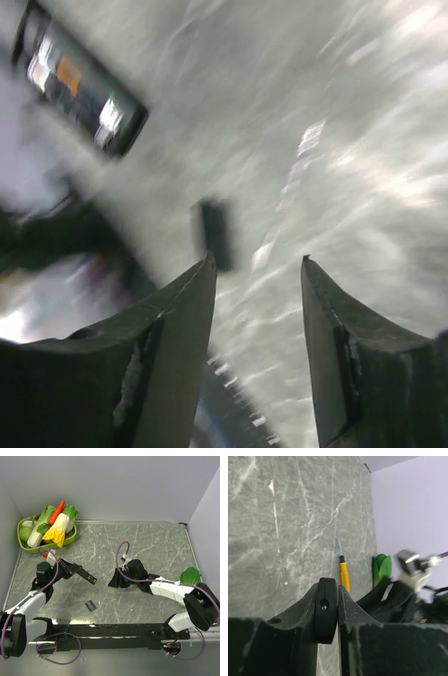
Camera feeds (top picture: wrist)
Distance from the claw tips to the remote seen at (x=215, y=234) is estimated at 0.139 m.
